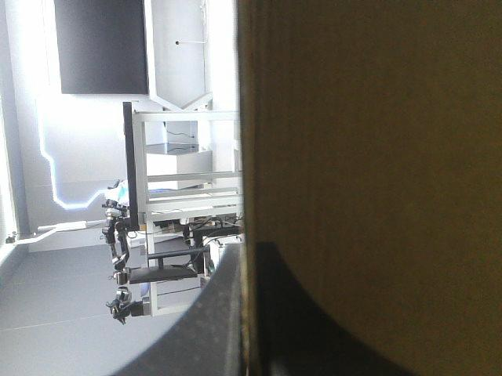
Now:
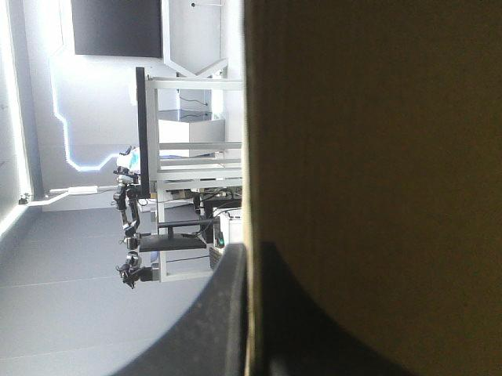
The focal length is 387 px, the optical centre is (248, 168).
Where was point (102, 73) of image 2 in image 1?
[89, 110]
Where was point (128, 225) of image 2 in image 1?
[117, 258]
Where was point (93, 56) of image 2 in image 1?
[80, 95]
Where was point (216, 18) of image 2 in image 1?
[200, 54]
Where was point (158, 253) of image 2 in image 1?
[148, 286]
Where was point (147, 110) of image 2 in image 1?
[135, 143]
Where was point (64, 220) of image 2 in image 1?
[51, 260]
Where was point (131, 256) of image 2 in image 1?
[121, 291]
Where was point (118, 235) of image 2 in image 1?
[107, 271]
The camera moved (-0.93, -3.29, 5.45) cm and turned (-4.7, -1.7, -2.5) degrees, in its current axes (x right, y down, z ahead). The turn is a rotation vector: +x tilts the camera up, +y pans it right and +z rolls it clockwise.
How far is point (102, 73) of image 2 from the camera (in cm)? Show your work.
In image 1: (89, 110)
Lens distortion: small
Without the rotation = (89, 110) rotated by (4.7, 1.7, 2.5) degrees = (103, 71)
Disparity in y = 71 - 73 = -2 px, too small to triangulate
Depth: about 474.3 cm
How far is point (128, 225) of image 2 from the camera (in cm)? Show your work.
In image 1: (117, 258)
Lens distortion: small
Without the rotation = (117, 258) rotated by (4.7, 1.7, 2.5) degrees = (128, 219)
Disparity in y = 219 - 225 = -6 px, too small to triangulate
Depth: about 274.5 cm
